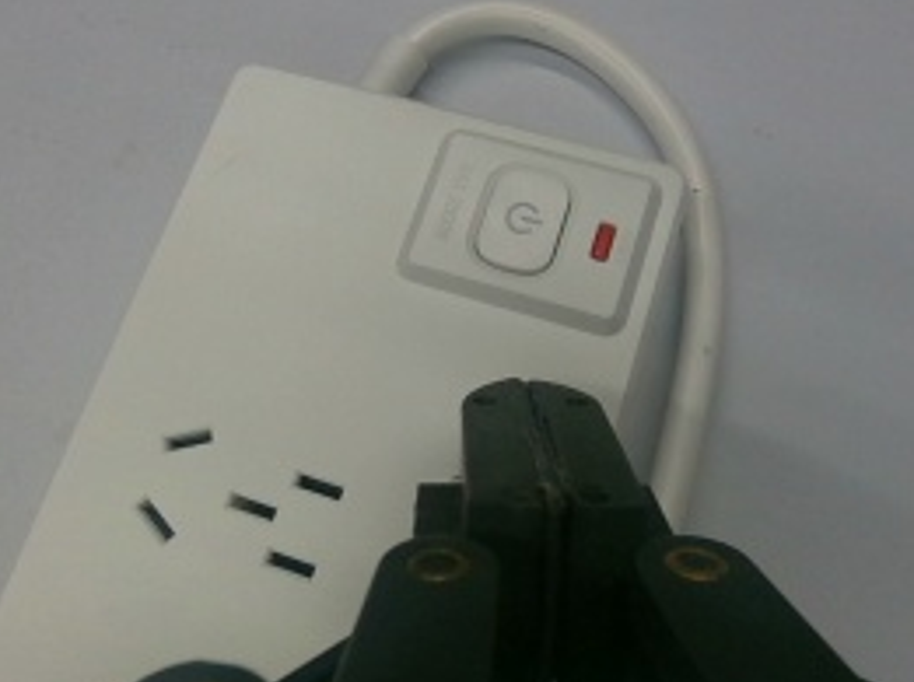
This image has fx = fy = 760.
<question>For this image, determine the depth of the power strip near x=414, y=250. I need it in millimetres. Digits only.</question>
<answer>127</answer>
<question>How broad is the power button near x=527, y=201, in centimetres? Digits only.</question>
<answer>1.3</answer>
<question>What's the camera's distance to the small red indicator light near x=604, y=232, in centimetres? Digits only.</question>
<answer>12.4</answer>
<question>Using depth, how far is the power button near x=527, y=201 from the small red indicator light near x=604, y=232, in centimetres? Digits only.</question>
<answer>1.4</answer>
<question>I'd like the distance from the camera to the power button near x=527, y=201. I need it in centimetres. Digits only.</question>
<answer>12.6</answer>
